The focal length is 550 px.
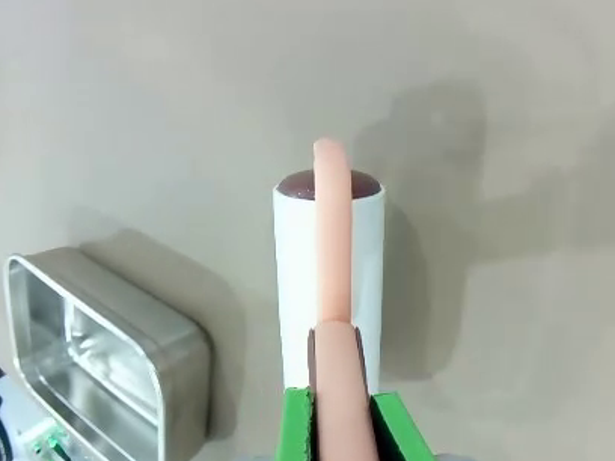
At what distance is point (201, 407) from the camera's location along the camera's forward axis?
0.34 meters

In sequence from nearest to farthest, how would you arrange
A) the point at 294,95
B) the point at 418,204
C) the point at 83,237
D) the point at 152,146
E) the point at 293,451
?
1. the point at 293,451
2. the point at 418,204
3. the point at 294,95
4. the point at 152,146
5. the point at 83,237

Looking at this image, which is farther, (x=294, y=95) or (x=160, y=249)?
(x=160, y=249)

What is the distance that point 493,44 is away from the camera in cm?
20.5

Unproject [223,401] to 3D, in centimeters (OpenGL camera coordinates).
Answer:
(-5.6, -11.1, -34.4)

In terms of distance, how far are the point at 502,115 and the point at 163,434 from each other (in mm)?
251

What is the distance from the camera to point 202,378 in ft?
1.08

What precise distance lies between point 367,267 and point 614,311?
0.11 meters

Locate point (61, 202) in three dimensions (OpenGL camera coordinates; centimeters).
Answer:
(-19.6, 2.5, -40.6)

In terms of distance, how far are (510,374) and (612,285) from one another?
0.06 meters

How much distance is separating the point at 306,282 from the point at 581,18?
14.7 cm

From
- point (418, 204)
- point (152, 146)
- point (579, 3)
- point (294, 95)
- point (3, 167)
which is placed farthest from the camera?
point (3, 167)

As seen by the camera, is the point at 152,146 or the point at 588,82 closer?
the point at 588,82

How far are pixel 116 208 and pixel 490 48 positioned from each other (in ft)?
0.87

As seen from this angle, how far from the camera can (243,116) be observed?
0.28 meters

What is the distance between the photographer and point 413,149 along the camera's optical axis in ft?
0.77

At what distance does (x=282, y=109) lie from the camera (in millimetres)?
270

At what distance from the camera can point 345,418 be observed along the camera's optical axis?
13.0 cm

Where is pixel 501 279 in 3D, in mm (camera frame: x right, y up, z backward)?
(83, -20, -225)

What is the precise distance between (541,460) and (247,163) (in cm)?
21.3

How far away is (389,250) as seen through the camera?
0.829ft

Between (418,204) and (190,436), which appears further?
(190,436)

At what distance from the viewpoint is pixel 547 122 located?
200mm
